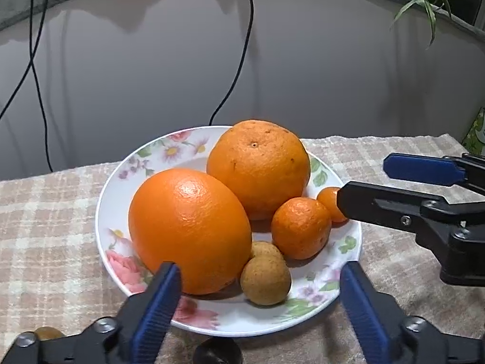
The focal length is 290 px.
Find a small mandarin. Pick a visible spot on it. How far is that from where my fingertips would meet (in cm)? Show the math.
Where the fingertips would meet: pixel (260, 266), depth ≈ 13.1 cm
Small mandarin: pixel (300, 226), depth ≈ 17.0 cm
Forward = object depth − fingertip depth = 17.0 − 13.1 = 3.9 cm
Right of the fingertips ≈ 2.3 cm
Down from the fingertips ≈ -1.3 cm
Total distance = √(forward² + right² + down²) = √(3.9² + 2.3² + (-1.3)²) = 4.7 cm
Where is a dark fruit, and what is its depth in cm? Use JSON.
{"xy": [217, 360], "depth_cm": 13.0}
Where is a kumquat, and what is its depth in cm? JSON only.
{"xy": [329, 202], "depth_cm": 19.0}
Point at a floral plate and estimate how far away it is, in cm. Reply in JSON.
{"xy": [228, 319], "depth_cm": 13.8}
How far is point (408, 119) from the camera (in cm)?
57.1
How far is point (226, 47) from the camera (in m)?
0.359
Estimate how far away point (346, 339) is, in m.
0.163
